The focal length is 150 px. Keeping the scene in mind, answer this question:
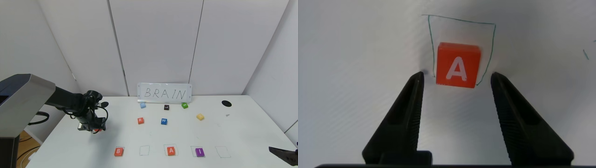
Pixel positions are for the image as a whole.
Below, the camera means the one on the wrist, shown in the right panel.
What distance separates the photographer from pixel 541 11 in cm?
9.9

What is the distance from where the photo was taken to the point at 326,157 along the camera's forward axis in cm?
19.2

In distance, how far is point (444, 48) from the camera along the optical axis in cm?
10.2

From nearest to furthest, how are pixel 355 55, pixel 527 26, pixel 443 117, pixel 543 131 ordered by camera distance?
pixel 543 131, pixel 527 26, pixel 355 55, pixel 443 117

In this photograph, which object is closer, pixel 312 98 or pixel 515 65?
pixel 515 65

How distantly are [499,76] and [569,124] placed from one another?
8.8 centimetres

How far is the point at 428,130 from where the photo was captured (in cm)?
15.6

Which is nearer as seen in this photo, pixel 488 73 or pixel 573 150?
pixel 488 73

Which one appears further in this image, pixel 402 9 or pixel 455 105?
pixel 455 105

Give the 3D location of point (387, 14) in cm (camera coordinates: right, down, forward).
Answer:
(-4.1, -5.0, 10.8)

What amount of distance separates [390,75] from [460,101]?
0.065 meters

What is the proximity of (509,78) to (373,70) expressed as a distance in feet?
0.375

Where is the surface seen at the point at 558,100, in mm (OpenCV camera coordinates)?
(98, 14, 127)

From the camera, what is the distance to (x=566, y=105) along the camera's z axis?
0.423 feet

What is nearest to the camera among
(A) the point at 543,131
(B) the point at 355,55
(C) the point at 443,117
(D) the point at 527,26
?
(A) the point at 543,131

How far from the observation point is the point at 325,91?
14.4 cm

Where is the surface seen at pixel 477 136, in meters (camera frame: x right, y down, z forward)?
(0.034, 0.054, 0.154)

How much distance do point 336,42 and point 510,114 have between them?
14.1 centimetres

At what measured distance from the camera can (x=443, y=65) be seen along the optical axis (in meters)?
0.106

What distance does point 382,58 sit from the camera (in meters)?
0.124

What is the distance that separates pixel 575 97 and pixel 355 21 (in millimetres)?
187

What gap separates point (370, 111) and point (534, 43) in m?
0.157

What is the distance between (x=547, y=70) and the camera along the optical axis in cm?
11.6
